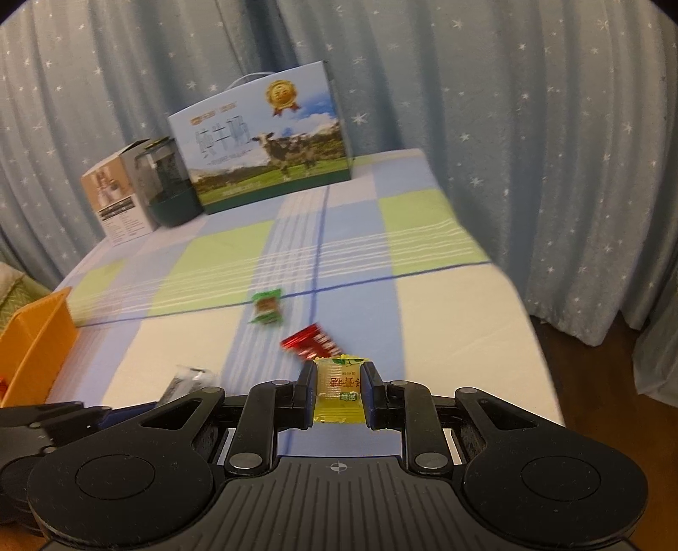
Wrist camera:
Find a small carton and give the pixel. Answer: 115,195
From the camera, how far is the surface at 541,148 in centimeters? Answer: 63 cm
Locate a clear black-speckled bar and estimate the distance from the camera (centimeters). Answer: I can't answer that: there isn't a clear black-speckled bar in the photo.
Checking: how far is the yellow sweet located at 339,391 from my camera right now in centimeters? Answer: 13 cm
